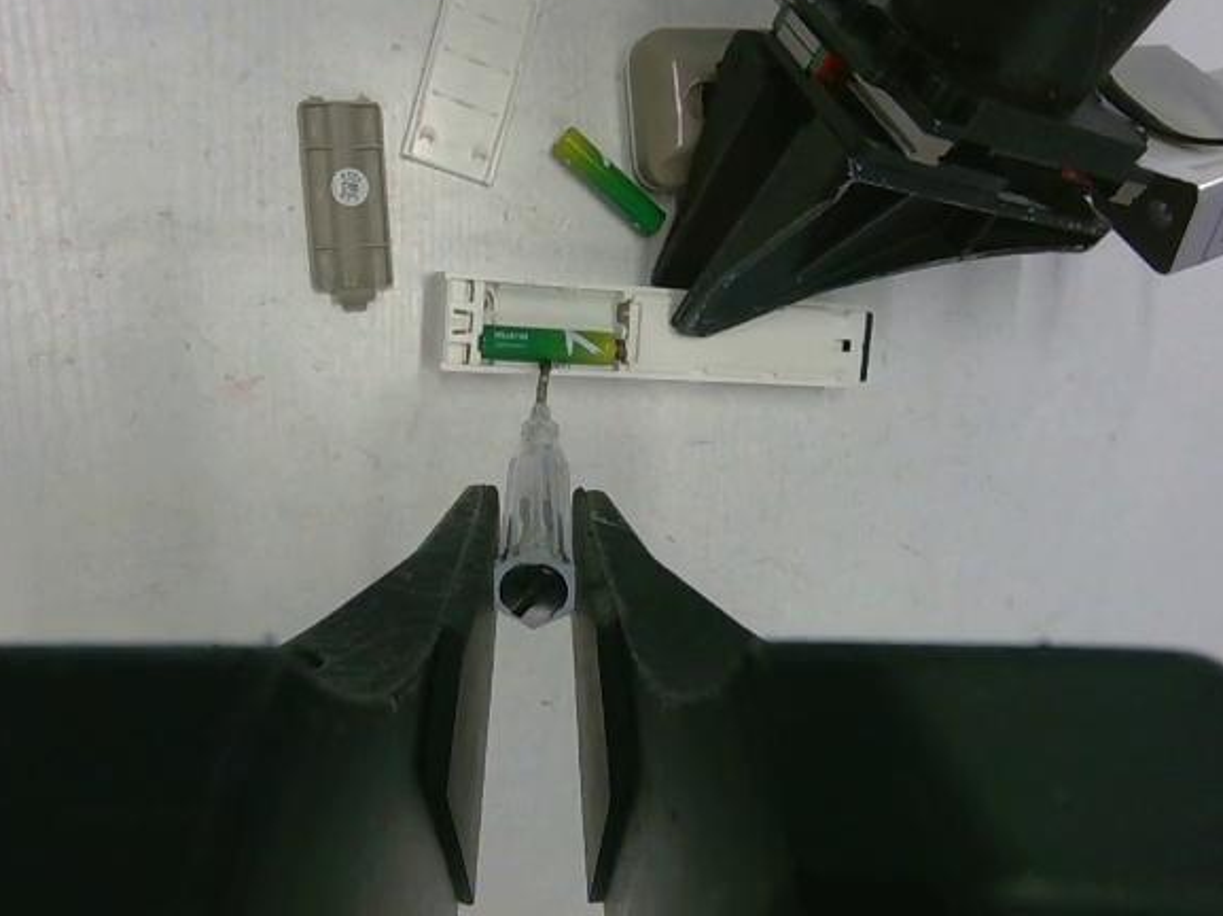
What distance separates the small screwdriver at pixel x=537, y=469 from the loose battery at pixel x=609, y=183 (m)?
About 0.149 m
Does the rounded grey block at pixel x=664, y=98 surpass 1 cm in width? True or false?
True
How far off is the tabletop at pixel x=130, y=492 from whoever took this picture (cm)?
About 24.1 cm
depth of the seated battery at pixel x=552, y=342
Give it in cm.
About 24.7 cm
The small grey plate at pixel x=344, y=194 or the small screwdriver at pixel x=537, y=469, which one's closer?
The small screwdriver
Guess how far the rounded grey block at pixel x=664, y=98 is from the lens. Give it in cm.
About 25.8 cm
